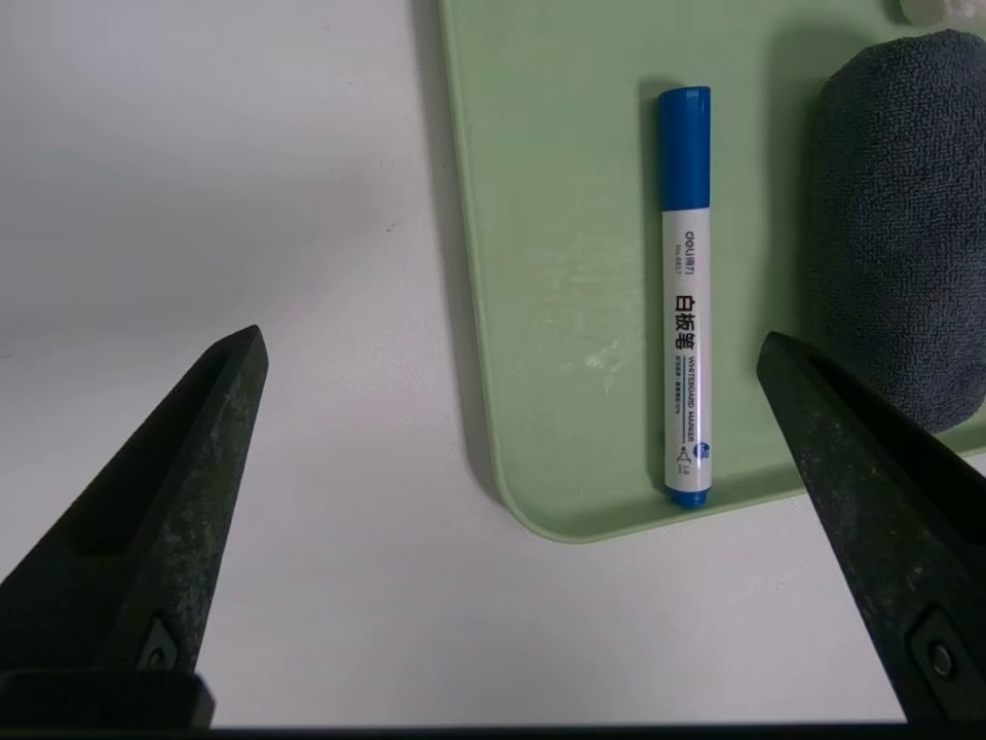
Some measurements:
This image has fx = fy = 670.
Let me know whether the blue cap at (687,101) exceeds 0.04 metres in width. No
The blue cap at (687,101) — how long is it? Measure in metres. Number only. 0.04
